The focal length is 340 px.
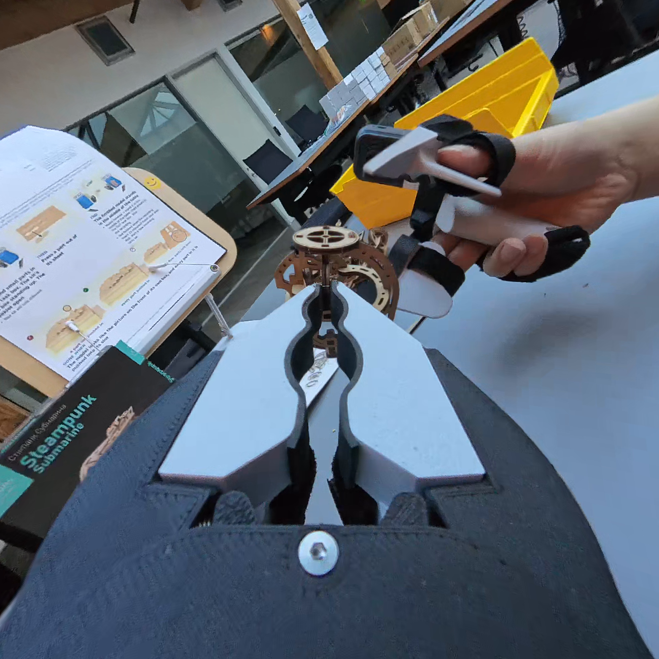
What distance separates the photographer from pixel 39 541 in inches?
61.27

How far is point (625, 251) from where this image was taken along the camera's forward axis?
0.26 m

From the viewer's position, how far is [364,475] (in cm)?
7.3

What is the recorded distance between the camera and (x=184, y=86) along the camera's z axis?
14.241 feet

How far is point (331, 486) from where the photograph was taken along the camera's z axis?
0.28m

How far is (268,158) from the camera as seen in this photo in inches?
121.15

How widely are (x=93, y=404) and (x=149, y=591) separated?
1.397ft

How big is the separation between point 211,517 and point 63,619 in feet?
0.07

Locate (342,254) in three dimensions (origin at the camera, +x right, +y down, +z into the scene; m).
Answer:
(0.006, -0.034, 0.150)

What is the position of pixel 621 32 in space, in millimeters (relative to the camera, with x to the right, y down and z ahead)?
(1165, -1189, 1307)

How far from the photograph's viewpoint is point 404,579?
0.05 m

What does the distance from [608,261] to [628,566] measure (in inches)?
8.21

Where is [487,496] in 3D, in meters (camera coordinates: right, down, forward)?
(0.028, 0.030, 0.062)

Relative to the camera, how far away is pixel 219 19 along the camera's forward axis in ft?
15.27

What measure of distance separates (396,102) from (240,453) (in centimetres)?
447.1

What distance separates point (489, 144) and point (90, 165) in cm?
58.0

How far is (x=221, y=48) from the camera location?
464.1 centimetres

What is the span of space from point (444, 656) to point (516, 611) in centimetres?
1.1
